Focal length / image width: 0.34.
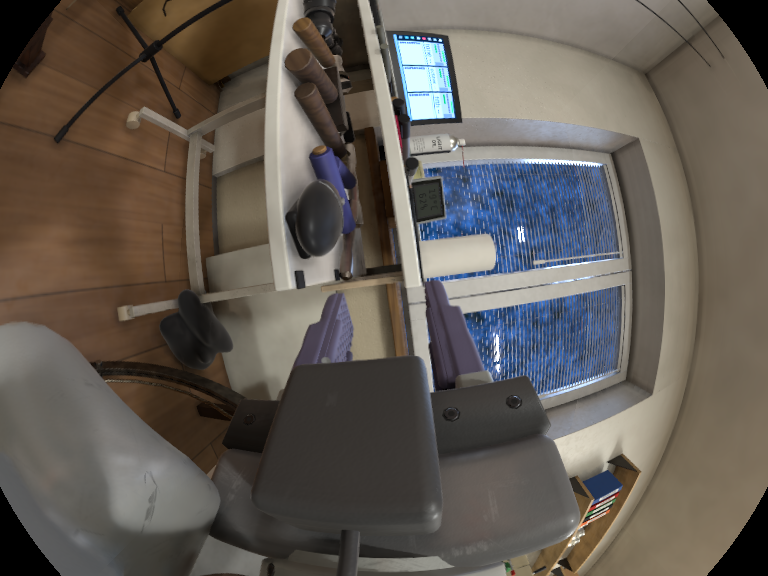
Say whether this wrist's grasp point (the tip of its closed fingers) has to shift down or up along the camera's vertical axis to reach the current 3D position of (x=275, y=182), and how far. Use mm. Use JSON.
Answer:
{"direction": "up", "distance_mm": 94}

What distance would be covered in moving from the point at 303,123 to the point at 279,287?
0.614 ft

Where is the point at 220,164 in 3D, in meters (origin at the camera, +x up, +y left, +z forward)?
(0.516, 0.683, 0.855)

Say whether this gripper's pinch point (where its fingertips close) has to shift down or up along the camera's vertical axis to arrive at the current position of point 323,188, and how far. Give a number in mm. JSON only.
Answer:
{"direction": "up", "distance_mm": 94}

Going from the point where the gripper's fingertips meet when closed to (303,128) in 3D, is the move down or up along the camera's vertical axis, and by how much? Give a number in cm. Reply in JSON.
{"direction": "up", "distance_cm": 18.5}

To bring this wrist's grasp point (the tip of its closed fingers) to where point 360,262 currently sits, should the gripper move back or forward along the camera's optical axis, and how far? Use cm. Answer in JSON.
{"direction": "forward", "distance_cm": 34.7}

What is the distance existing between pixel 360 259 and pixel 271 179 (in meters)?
0.33

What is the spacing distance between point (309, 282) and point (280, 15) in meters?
0.33

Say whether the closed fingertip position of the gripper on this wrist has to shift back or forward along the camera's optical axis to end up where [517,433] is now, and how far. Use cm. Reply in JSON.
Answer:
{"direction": "back", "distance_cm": 10.6}

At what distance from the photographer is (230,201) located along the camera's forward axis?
0.90m

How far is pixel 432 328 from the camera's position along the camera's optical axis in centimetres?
11.2

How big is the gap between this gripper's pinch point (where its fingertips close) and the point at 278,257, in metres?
0.09

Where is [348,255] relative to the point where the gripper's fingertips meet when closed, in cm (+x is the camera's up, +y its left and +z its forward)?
(5.3, 4.7, 17.0)

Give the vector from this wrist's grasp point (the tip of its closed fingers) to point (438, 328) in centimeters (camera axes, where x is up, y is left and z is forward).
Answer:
(-0.6, -2.2, -4.8)

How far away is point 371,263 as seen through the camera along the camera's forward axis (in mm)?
871

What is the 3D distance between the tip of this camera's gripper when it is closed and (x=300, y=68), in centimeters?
24.1

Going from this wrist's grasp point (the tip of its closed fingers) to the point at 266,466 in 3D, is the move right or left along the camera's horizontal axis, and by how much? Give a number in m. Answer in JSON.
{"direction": "left", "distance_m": 0.022}

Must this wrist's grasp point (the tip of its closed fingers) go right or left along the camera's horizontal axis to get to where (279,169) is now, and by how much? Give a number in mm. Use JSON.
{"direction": "left", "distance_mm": 85}

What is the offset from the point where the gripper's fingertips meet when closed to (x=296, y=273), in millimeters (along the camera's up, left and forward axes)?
(23, 70, 37)

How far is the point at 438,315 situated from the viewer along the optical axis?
0.387 feet
